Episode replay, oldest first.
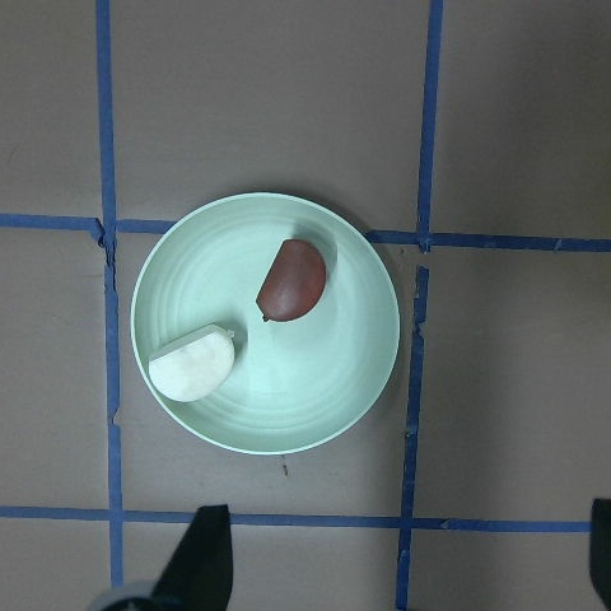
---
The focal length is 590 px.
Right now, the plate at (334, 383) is 12.4 inches from the gripper tips.
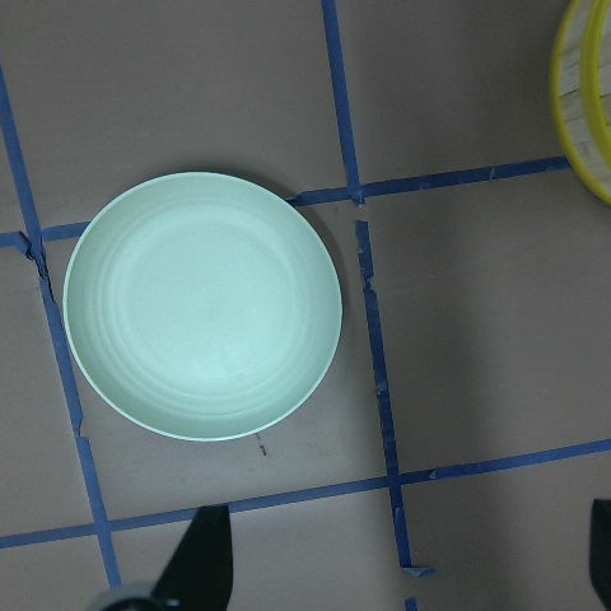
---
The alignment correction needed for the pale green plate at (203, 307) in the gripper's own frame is 5.4 inches to the left and 0.9 inches up.
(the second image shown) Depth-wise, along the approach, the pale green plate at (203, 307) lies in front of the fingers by 11.8 inches.
